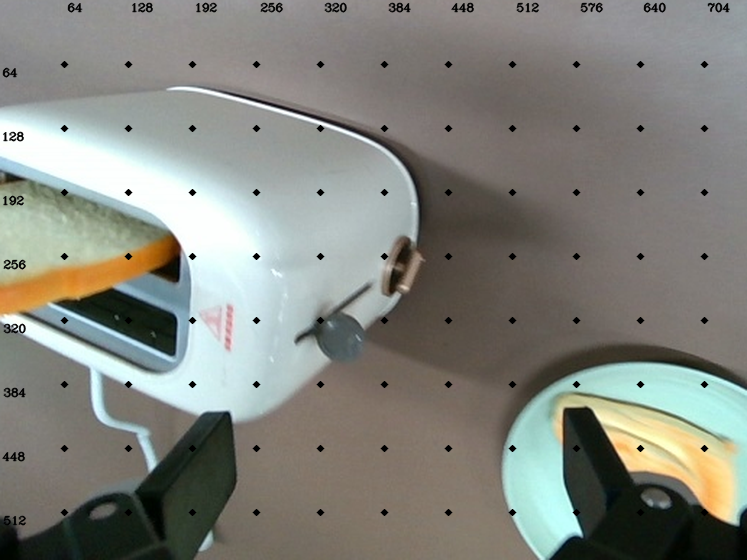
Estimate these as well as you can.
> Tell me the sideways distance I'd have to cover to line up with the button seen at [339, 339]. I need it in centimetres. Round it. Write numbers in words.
Left four centimetres
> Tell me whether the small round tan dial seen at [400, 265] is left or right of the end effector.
Left
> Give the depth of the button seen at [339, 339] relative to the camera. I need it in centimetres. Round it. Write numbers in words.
Twenty-six centimetres
